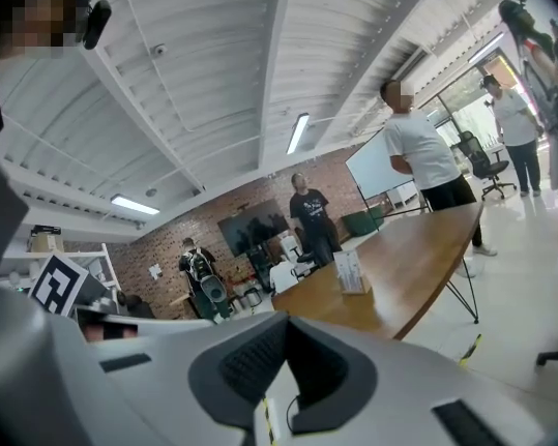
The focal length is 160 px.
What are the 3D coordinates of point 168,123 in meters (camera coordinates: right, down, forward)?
(-1.433, -1.287, 1.610)

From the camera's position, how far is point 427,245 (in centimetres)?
44.7

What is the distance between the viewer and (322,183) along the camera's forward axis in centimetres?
393.2

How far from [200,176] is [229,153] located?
0.833 metres

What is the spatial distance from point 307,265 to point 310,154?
9.545 feet

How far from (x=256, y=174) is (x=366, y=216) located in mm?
2794

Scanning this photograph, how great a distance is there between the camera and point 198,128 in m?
1.985

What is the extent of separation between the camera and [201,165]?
111.32 inches

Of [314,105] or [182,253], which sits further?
[182,253]

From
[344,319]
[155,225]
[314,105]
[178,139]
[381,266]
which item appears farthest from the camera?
[155,225]

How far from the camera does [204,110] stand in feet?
5.691

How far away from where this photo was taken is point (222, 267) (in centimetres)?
331.4

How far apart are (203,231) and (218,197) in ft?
2.835

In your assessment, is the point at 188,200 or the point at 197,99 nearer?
the point at 197,99

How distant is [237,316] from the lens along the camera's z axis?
2.575m

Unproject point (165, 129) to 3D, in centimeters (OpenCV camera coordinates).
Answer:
(-151.4, -124.2, 166.7)

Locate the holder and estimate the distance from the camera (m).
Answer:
[348, 271], 0.460 m

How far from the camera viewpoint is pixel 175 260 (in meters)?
3.193
